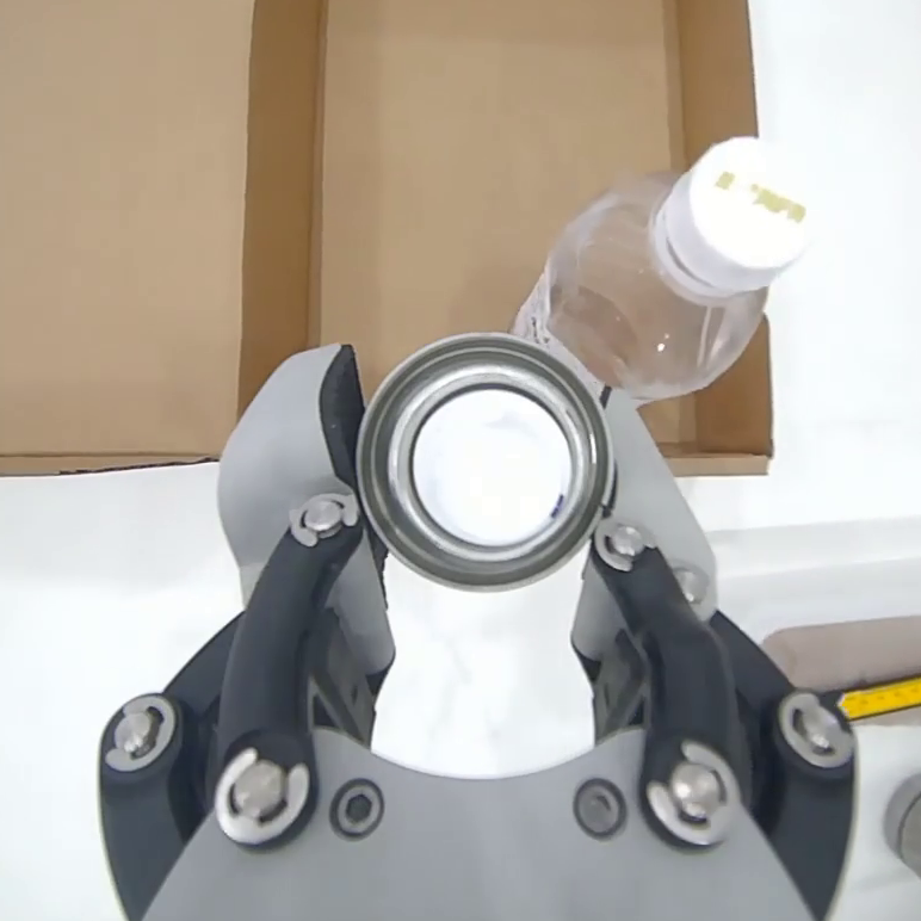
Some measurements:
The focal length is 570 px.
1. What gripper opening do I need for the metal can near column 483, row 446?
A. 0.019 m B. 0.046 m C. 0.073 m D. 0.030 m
B.
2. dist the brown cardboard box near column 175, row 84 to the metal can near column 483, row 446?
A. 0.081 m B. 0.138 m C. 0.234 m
C.
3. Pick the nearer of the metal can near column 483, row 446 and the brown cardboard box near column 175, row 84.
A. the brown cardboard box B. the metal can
B.
